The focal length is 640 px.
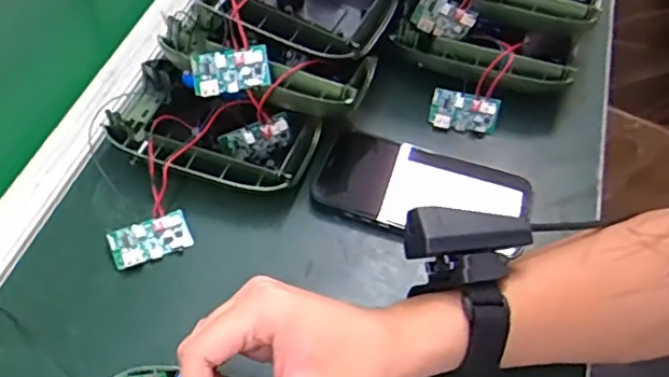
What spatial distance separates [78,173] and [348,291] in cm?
22.2

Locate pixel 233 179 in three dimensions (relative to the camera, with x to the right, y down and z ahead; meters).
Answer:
(-0.075, -0.007, 0.477)

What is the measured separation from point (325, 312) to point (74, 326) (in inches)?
7.91

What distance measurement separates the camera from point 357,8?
0.510 m

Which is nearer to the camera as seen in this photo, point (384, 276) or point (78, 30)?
point (384, 276)

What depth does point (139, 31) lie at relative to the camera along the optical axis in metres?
0.616

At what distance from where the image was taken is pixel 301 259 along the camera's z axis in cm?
46.7

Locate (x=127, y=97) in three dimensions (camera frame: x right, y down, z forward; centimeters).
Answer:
(-16.8, -7.4, 52.1)

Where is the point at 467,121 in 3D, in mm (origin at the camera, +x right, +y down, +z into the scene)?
(111, -57, 540)

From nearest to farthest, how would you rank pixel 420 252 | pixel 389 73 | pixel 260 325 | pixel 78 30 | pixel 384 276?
pixel 260 325 → pixel 420 252 → pixel 384 276 → pixel 389 73 → pixel 78 30

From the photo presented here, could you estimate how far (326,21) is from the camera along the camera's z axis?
522 mm

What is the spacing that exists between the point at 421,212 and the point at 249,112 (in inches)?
6.91

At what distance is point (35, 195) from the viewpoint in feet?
1.613

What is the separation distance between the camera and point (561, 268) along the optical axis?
38.7 cm

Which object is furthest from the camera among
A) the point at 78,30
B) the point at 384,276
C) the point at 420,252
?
the point at 78,30

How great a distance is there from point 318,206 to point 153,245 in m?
0.124

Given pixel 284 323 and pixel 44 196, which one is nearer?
pixel 284 323

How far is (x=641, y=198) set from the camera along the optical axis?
0.829 metres

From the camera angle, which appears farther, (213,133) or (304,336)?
(213,133)

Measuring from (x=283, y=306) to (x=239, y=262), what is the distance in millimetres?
153

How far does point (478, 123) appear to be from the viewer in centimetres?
53.8

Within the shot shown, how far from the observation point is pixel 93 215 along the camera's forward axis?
1.568 feet

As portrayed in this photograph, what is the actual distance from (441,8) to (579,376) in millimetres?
304
